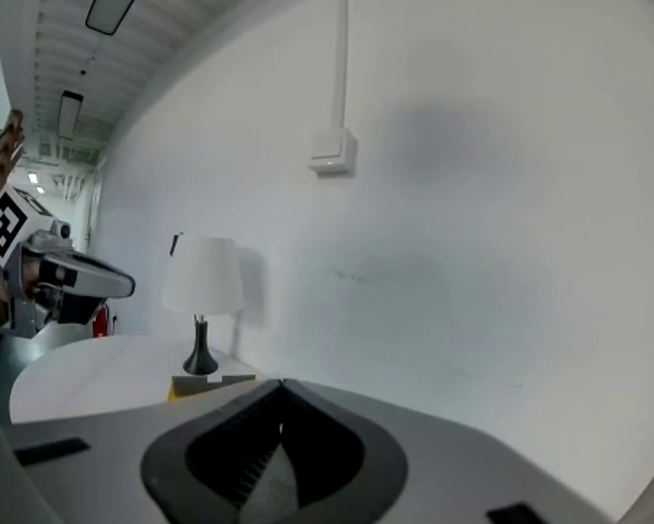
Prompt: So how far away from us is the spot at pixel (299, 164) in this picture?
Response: 53.1 cm

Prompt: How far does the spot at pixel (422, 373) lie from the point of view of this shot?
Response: 39.1 cm

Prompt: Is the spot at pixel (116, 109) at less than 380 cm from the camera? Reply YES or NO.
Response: YES

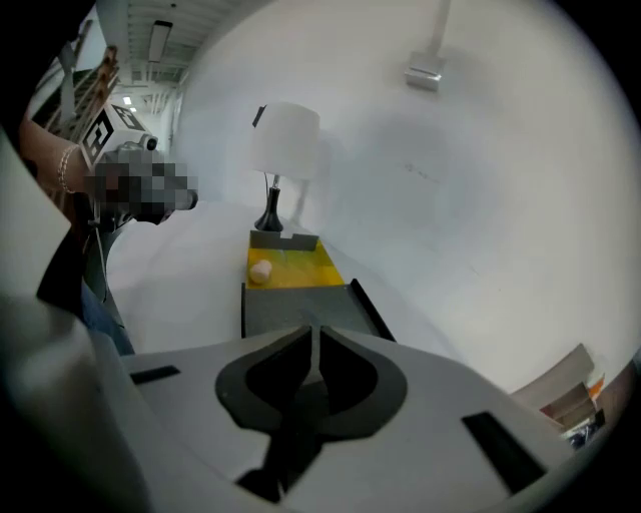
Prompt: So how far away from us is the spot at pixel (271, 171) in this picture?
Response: 31.4 cm

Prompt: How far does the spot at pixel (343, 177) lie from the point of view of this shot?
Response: 42.9 cm

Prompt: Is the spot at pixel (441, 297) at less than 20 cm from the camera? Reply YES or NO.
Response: NO

